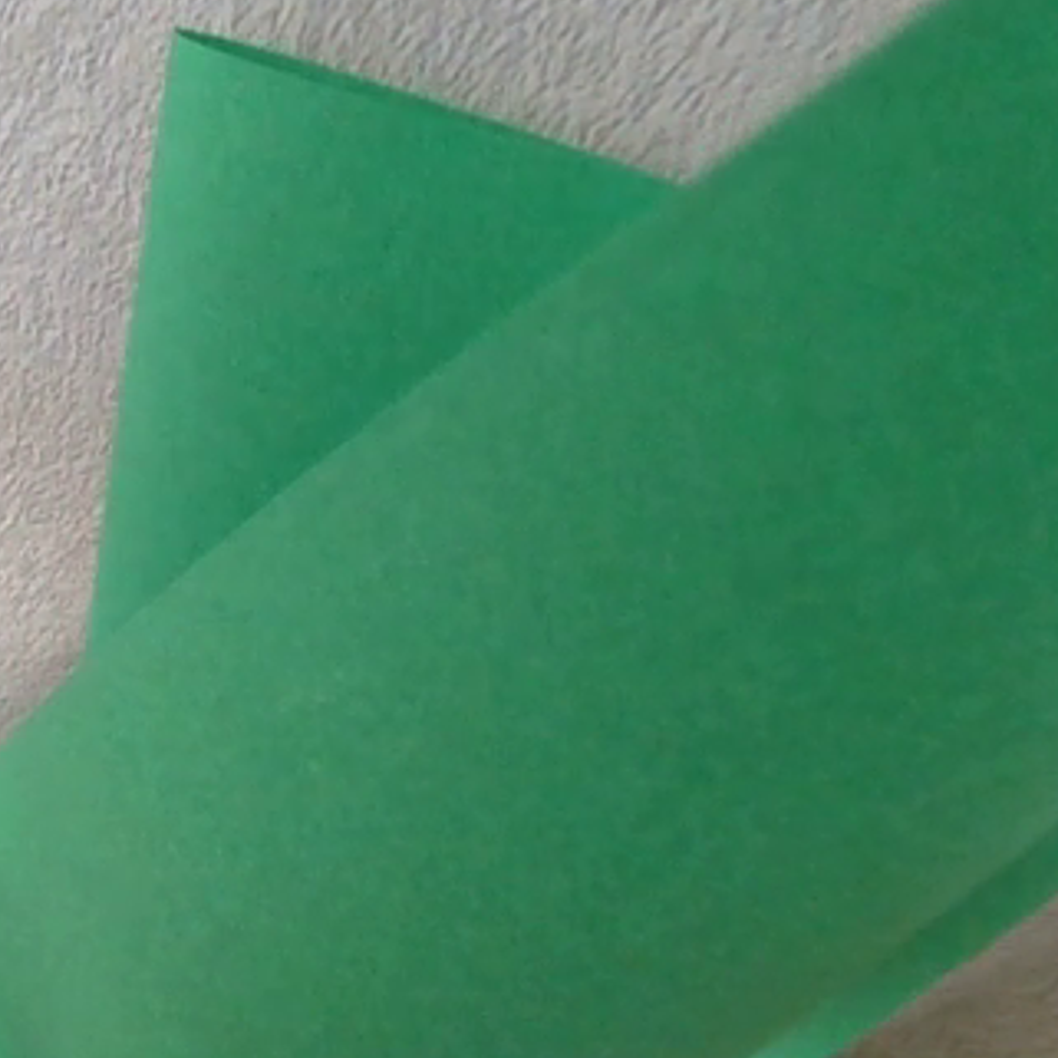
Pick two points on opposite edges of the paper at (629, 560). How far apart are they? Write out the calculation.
Physical span ≈ 6.4 cm
Endpoints: (277, 58), (926, 983)
Span in pixels = √((926 − 277)² + (983 − 58)²) = 1130 px
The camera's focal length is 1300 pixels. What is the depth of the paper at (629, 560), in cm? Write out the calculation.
Distance from the camera = focal length × physical span / span in pixels = 1300 × 6.4 / 1130 = 7.4 cm
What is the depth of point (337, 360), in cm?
7.4
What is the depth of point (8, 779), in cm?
9.4
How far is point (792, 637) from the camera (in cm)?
6.7
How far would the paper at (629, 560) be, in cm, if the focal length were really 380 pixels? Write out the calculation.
Distance from the camera = focal length × physical span / span in pixels = 380 × 6.4 / 1130 = 2.2 cm
